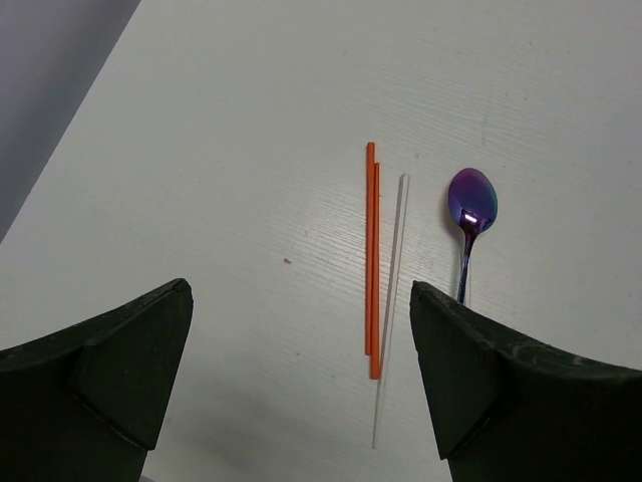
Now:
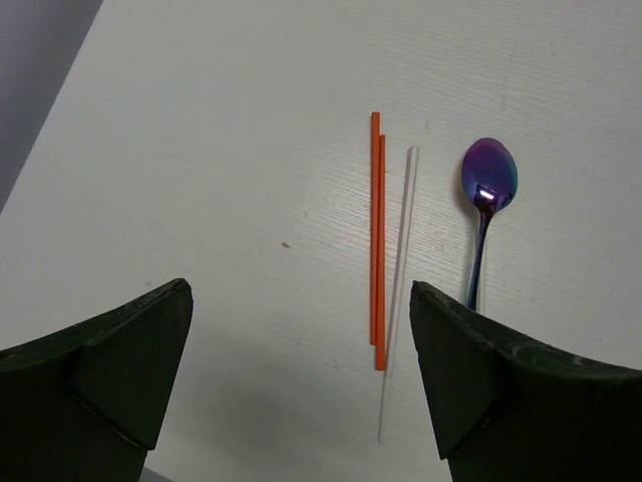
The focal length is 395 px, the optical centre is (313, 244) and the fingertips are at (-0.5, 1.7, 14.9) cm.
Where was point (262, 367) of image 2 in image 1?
[261, 376]
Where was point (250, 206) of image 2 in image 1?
[253, 224]
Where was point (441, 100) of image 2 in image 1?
[429, 134]
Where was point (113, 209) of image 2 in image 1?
[121, 223]
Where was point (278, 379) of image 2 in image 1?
[276, 387]
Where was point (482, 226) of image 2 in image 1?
[466, 246]
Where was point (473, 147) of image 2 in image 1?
[458, 175]
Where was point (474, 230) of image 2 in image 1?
[459, 250]
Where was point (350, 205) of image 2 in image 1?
[347, 225]
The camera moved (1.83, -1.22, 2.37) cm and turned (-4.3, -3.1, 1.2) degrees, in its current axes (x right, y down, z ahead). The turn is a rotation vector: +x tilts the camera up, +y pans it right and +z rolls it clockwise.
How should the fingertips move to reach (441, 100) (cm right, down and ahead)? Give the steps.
In image 1: (429, 134)
Lens distortion: small
With the camera's turn undone = (429, 134) rotated by (4.3, 3.1, -1.2) degrees = (453, 96)
Shift in x = 453 - 441 = 12 px
Pixels from centre = 453 - 313 = 140 px
Depth = (focal length * move right - pixels from centre * move ahead) / shift = (395 * 1.83 - 140 * 2.37) / 12 = (722.85 - 331.8) / 12 = 391.05 / 12 = 32.6 cm
Right of the camera: about 10.7 cm
Down from the camera: about -12.0 cm
From the fingertips = (right, down, depth) - fingertips = (10.7, -12.0, 32.6) - (-0.5, 1.7, 14.9) = (11.2, -13.7, 17.7) cm
Between the fingers? no
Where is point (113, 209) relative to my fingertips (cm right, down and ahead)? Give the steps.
In image 1: (121, 223)
Lens distortion: small
With the camera's turn undone = (121, 223) rotated by (4.3, 3.1, -1.2) degrees = (145, 198)
Shift in x = 145 - 113 = 32 px
Pixels from centre = 145 - 313 = -168 px
Depth = (focal length * move right - pixels from centre * move ahead) / shift = (395 * 1.83 - (-168) * 2.37) / 32 = (722.85 - (-398.16)) / 32 = 1121.01 / 32 = 35.0 cm
Right of the camera = (x - centre x) * depth / focal length = (113 - 313) * 35.0 / 395 = -17.7 cm
Down from the camera = (y - centre y) * depth / focal length = (209 - 244) * 35.0 / 395 = -3.1 cm
From the fingertips = (right, down, depth) - fingertips = (-17.7, -3.1, 35.0) - (-0.5, 1.7, 14.9) = (-17.2, -4.8, 20.1) cm
Between the fingers? no
